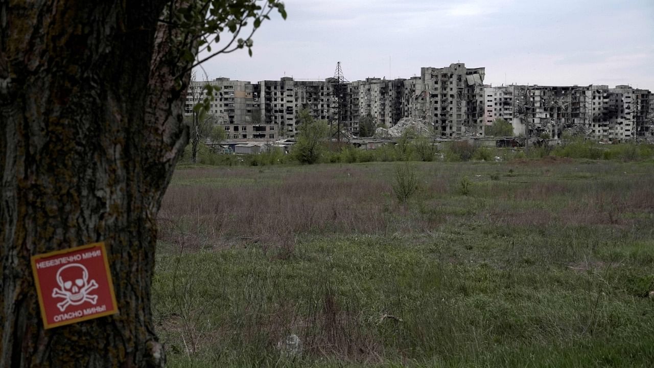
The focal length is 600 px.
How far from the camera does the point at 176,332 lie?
5488mm

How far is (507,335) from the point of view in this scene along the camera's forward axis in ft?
17.9

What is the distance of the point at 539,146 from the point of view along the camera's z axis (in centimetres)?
5759

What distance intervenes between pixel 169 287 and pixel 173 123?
5.03 meters

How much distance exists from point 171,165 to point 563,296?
17.5ft

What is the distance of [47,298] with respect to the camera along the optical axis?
190cm

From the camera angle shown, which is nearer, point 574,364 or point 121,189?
point 121,189

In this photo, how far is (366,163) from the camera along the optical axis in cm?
4222

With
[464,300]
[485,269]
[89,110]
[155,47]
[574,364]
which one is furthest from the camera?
[485,269]

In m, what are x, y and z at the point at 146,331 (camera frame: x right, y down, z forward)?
(-0.66, 0.54, 2.19)

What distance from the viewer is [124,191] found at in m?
2.03

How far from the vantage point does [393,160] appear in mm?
46875

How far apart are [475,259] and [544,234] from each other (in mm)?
2572

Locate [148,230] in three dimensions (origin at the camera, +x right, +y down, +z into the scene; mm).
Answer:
(-652, 169, 2186)

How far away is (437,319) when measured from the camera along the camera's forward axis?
5277 mm

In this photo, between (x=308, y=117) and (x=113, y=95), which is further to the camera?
(x=308, y=117)

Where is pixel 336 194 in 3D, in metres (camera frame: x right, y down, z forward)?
(0.28, 0.33, 17.78)

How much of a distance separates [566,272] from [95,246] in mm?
7169

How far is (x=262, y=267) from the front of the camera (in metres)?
8.18

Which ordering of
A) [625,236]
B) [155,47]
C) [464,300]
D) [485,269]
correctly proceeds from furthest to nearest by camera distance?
1. [625,236]
2. [485,269]
3. [464,300]
4. [155,47]

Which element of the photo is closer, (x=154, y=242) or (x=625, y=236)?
(x=154, y=242)

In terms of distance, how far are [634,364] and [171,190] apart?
16.6 metres

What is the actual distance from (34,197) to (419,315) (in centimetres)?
418
